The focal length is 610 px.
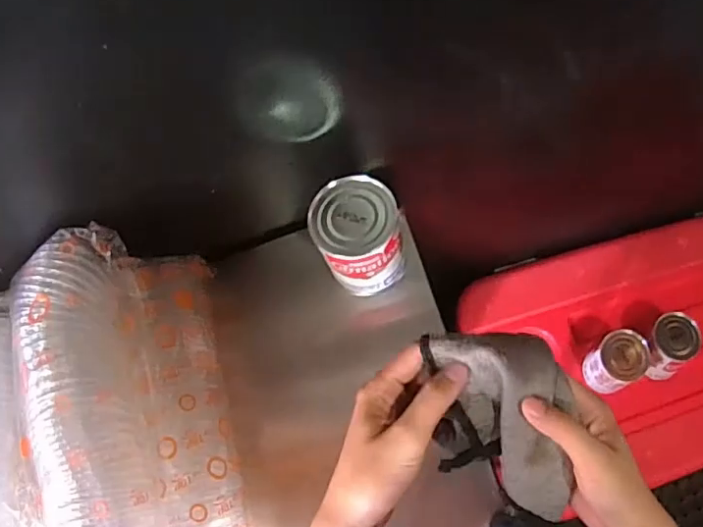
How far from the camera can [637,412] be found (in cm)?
82.3

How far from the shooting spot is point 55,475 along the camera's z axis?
382 mm

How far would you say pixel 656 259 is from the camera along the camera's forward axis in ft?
2.976

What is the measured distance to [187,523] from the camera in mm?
441

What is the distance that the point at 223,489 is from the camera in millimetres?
477

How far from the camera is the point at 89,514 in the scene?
37.1 centimetres

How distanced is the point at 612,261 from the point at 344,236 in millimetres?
592

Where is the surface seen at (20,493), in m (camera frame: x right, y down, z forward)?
(-0.274, 0.167, 0.410)

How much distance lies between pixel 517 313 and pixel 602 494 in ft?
1.928

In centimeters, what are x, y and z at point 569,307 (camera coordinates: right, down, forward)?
(33.3, 6.1, 88.7)

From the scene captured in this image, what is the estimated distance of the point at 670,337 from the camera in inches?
29.94

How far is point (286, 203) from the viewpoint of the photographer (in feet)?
1.963

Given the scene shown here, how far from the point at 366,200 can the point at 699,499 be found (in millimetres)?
1128

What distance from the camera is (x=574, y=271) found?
2.991 feet

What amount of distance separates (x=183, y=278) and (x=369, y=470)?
0.295 metres

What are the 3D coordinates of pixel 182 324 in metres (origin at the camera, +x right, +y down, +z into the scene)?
(-0.149, 0.049, 0.515)

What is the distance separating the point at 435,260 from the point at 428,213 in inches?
4.81
